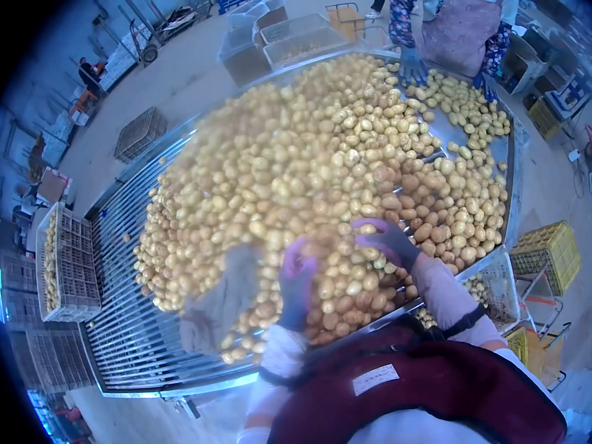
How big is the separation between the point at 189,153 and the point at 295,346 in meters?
0.654

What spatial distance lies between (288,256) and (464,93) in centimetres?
93.2

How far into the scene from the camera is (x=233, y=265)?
594 millimetres

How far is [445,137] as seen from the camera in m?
0.607

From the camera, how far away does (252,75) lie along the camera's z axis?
1277 mm

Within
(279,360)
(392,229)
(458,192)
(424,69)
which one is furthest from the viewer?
(424,69)

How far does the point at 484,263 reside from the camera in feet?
1.460

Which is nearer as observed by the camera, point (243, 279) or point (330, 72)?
point (243, 279)

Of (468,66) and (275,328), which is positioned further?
(468,66)

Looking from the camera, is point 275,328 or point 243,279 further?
point 243,279

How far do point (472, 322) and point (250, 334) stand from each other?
540 mm

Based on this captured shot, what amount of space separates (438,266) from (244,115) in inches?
26.77

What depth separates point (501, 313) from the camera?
0.635 meters

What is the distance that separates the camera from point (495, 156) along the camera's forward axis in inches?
21.81

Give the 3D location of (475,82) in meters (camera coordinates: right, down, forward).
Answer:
(0.743, -0.621, 0.605)

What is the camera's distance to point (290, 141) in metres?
0.644

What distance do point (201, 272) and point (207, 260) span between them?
0.044m

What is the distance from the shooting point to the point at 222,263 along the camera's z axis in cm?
60.6

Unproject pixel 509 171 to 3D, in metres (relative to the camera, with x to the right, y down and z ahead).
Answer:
(0.721, -0.186, 0.504)

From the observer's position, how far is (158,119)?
144.6 centimetres

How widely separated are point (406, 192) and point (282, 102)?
0.483 metres

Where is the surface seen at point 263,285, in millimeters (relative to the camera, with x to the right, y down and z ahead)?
(-87, 164, 578)

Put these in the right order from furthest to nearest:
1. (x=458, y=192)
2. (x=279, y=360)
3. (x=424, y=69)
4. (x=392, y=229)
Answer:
(x=424, y=69) > (x=458, y=192) > (x=392, y=229) > (x=279, y=360)
